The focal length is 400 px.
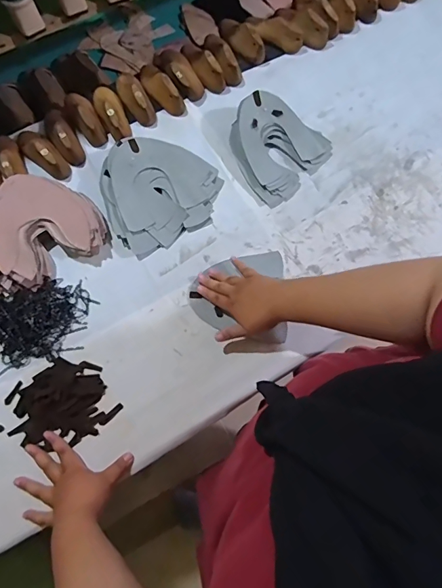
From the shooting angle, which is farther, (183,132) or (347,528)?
(183,132)

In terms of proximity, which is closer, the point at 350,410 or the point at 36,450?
the point at 350,410

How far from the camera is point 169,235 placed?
2.384 ft

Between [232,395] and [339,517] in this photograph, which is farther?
[232,395]

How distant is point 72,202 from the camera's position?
0.701 m

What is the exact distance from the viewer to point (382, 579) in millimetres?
199

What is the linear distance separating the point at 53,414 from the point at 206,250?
370 millimetres

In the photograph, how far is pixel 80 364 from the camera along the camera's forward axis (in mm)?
669

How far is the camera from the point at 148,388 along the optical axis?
0.663m

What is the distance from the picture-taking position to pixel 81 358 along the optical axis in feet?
2.209

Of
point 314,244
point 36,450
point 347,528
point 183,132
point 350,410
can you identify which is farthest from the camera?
point 183,132

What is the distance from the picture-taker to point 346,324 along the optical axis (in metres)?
0.507

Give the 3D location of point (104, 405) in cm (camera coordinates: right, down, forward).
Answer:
(-18.7, 17.9, 64.9)

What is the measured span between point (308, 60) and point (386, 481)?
0.882 m

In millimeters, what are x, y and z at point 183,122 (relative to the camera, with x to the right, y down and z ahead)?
(-78, -354, 812)

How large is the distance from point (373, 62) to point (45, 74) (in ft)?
2.427

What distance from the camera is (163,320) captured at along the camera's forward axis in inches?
27.23

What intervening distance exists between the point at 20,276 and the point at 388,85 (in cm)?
81.6

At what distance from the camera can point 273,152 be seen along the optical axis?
2.589ft

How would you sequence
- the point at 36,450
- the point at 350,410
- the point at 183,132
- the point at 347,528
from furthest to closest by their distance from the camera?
the point at 183,132 → the point at 36,450 → the point at 350,410 → the point at 347,528

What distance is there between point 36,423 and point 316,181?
0.651 meters

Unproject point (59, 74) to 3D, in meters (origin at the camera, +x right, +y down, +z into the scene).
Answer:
(-0.423, -0.575, 1.025)

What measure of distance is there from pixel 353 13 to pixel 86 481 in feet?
3.403
